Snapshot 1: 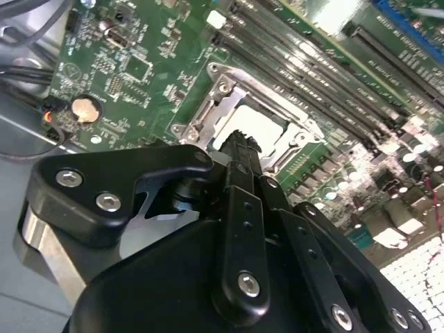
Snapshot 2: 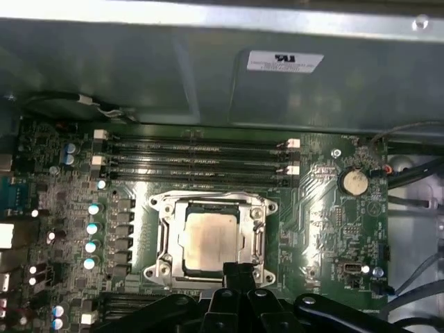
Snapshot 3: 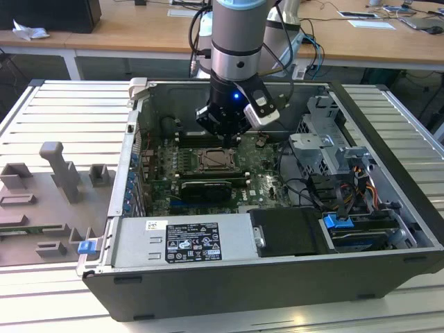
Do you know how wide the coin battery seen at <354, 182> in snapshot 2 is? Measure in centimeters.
2.3 cm

